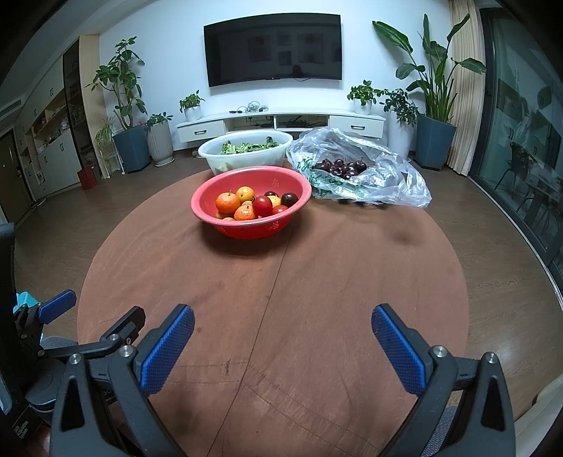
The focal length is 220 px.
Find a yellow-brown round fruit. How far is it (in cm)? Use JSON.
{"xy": [245, 192], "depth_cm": 38.9}
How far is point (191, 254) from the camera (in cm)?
31.6
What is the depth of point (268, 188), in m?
0.419
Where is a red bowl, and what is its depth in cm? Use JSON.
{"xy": [280, 180], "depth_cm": 40.2}
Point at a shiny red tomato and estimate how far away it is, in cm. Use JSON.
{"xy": [263, 204], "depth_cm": 32.4}
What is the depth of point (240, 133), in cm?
57.0
